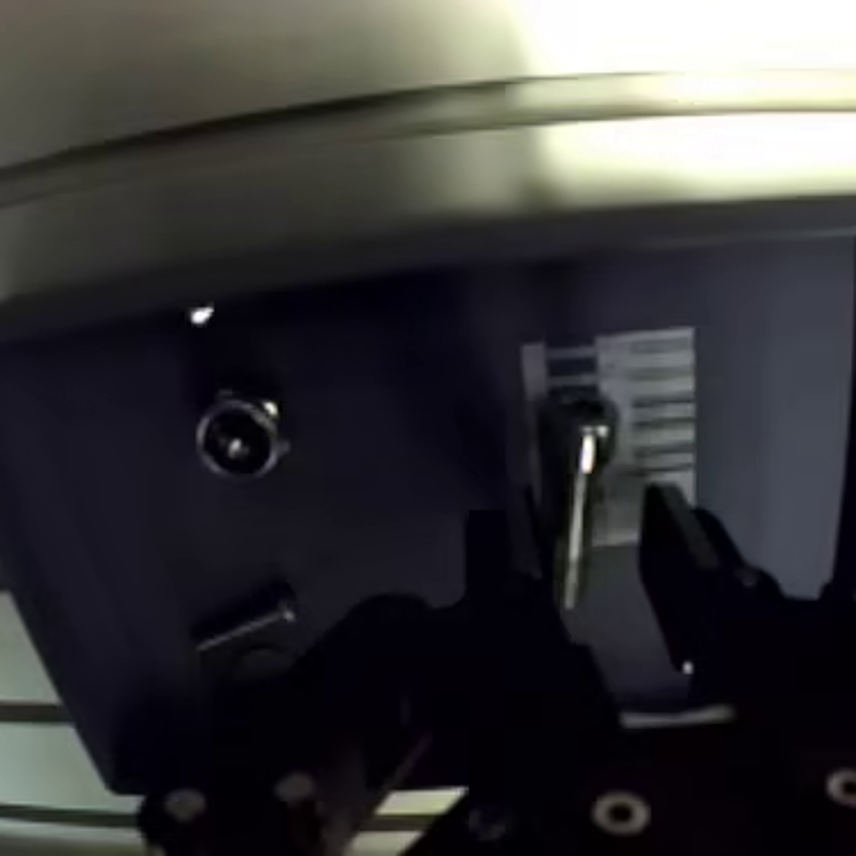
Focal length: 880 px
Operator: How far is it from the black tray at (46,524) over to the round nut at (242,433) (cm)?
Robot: 5.3
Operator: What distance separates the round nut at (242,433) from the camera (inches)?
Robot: 7.0
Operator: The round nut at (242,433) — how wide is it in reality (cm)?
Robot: 1.8
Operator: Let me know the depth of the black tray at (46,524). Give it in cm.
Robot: 18.5
